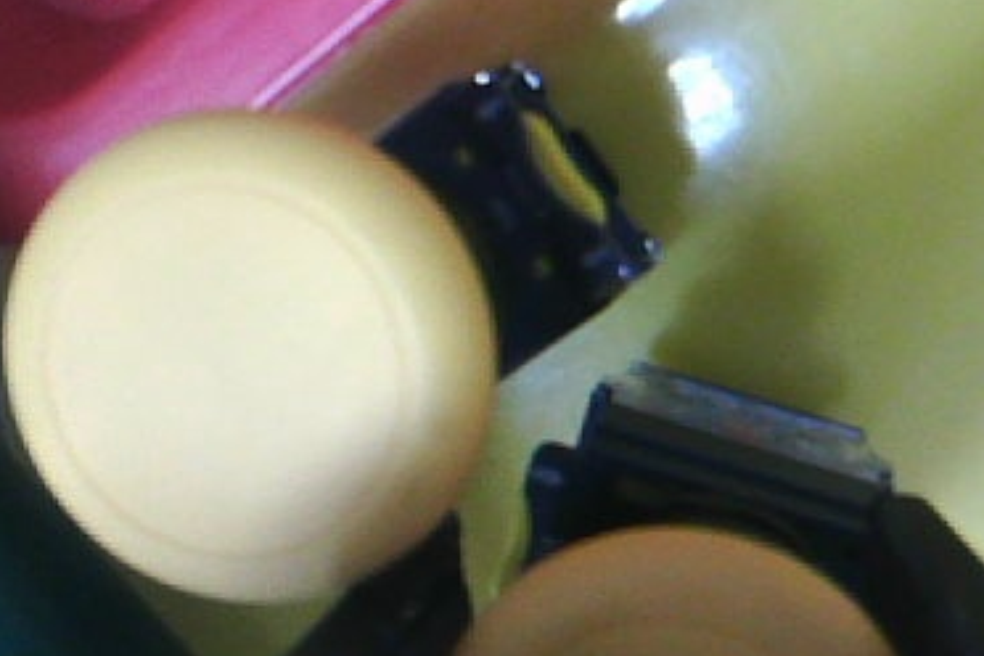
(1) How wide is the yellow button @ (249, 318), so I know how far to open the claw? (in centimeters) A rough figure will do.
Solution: 4 cm.
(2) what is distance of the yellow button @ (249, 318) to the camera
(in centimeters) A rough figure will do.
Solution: 9 cm.
